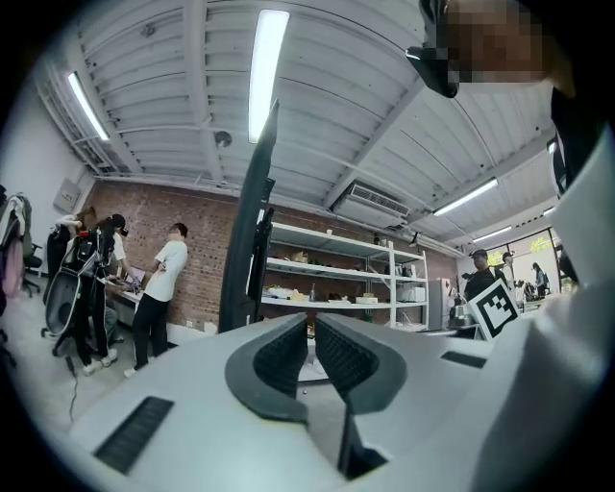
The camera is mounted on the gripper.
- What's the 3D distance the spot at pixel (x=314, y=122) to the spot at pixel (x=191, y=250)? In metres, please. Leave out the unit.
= 2.40
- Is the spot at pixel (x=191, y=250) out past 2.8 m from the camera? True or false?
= False.
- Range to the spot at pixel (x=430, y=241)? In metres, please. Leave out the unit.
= 3.24
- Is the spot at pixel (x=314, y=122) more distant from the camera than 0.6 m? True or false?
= True.
